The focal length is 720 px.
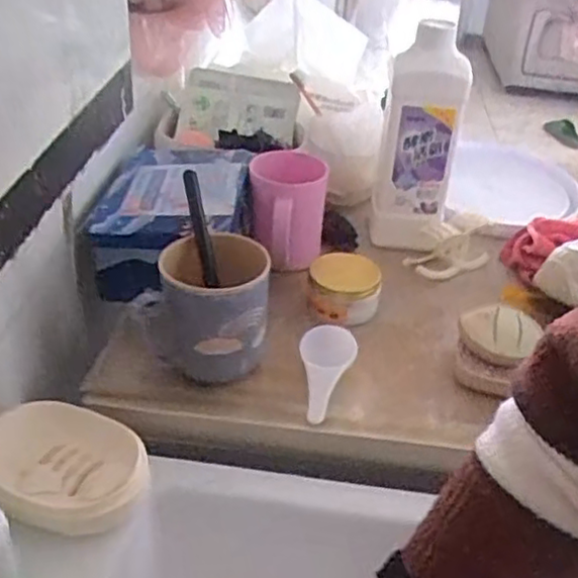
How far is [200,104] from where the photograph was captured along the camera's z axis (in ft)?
2.80

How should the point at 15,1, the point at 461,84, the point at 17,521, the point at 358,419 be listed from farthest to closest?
the point at 15,1
the point at 461,84
the point at 358,419
the point at 17,521

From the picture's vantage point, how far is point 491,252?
0.78m

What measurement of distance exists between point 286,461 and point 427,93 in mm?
365

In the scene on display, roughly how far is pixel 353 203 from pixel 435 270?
0.16m

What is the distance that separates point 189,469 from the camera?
1.812ft

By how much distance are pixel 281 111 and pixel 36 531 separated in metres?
0.56

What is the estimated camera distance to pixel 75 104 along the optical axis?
1025 millimetres

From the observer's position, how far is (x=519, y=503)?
366 mm

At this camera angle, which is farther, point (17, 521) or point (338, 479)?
point (338, 479)

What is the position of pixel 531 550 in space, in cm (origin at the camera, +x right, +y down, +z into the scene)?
(12.5, 13.5, 36.4)

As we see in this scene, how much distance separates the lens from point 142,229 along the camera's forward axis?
63.6 cm

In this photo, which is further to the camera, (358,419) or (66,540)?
(358,419)

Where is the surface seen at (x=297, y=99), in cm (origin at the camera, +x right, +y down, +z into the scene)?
(1.1, -23.0, 87.4)

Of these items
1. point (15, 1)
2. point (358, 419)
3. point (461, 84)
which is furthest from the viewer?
point (15, 1)

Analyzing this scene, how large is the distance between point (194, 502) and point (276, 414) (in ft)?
0.30

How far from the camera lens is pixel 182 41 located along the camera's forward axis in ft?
2.28

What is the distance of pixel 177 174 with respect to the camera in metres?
0.70

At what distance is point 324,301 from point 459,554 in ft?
1.04

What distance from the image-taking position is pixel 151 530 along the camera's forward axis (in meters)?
0.51

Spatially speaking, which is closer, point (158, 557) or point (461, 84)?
point (158, 557)

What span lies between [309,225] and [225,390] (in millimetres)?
207

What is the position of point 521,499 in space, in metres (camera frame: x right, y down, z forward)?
(0.120, 0.109, 0.365)
